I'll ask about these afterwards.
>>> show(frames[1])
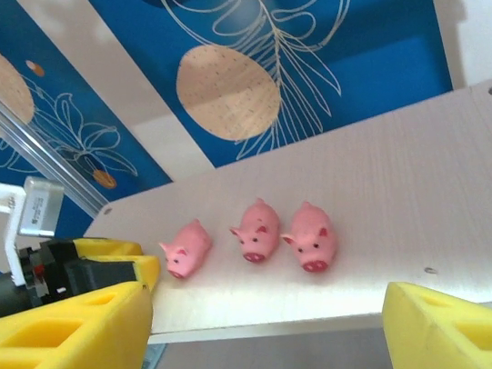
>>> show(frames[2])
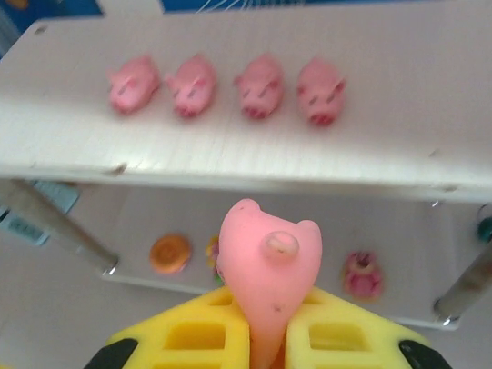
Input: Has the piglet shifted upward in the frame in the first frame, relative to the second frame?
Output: No.
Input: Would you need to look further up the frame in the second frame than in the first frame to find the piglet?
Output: Yes.
